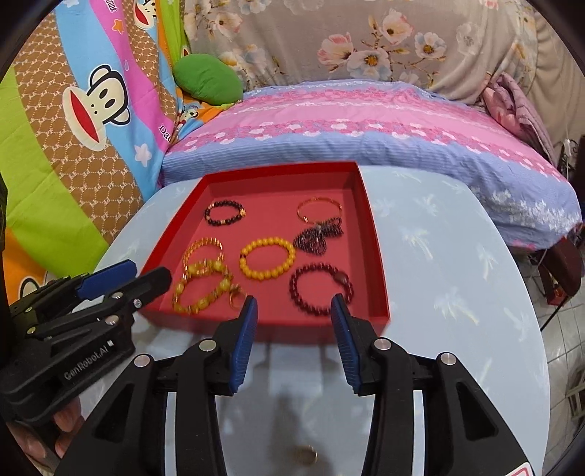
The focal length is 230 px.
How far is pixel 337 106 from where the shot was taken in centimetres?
60.9

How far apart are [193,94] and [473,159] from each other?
946 millimetres

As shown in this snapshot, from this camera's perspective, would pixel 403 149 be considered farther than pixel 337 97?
No

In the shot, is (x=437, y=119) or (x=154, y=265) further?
(x=437, y=119)

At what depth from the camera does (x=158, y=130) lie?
47.1 cm

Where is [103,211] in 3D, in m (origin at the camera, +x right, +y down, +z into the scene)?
(-0.371, -0.069, 0.324)

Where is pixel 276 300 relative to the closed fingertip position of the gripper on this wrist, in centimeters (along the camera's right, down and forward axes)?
(-1.7, 1.6, 8.9)

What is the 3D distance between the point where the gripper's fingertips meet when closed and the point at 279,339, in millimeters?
63

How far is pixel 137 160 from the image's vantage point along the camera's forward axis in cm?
39.5

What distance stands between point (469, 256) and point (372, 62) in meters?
1.067

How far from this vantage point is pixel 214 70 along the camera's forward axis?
68.9 centimetres

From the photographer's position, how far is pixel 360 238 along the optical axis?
0.258 m

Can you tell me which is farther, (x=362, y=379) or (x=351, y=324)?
(x=351, y=324)

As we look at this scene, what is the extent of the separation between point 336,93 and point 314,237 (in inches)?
30.64

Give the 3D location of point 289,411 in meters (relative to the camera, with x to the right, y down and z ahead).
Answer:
(-0.003, 0.130, 0.146)

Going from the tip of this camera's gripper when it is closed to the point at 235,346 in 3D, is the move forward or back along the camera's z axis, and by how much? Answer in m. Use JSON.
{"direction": "back", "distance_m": 0.050}

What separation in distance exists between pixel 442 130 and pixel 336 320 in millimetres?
595

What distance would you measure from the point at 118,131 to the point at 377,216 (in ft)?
1.757

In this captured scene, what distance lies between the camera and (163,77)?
50.5 cm

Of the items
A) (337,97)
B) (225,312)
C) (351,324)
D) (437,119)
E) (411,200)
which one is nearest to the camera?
(351,324)

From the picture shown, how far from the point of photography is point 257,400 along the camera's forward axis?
0.154 meters

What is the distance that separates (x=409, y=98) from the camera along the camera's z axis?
68.2 centimetres

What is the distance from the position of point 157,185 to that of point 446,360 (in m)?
0.610

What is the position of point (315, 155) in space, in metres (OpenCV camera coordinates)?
(0.043, -0.178, 0.420)

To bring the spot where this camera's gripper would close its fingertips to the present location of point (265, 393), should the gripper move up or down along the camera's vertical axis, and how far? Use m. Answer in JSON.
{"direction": "down", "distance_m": 0.084}

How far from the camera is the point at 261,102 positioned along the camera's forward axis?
752 mm

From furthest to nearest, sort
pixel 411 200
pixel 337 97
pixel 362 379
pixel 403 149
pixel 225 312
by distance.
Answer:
pixel 337 97, pixel 403 149, pixel 411 200, pixel 225 312, pixel 362 379
